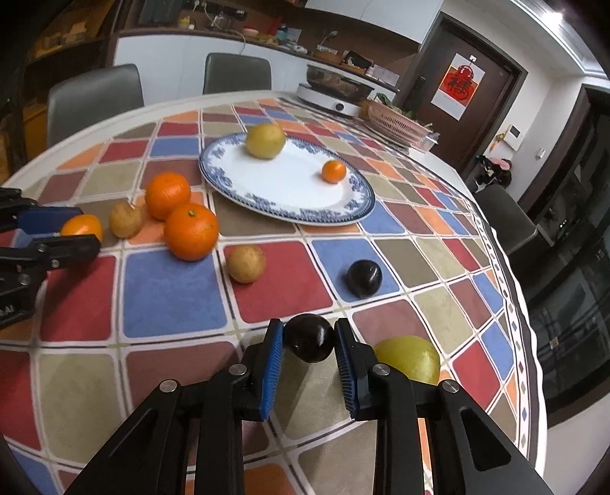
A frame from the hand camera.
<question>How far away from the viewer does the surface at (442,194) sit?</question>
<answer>19.0 inches.</answer>
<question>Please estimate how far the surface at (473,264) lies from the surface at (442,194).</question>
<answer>Estimated: 9.7 inches.</answer>
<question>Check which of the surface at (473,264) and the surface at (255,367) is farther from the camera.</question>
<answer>The farther one is the surface at (473,264).</answer>
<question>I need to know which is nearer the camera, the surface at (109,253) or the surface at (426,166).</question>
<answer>Pretty sure it's the surface at (109,253).</answer>
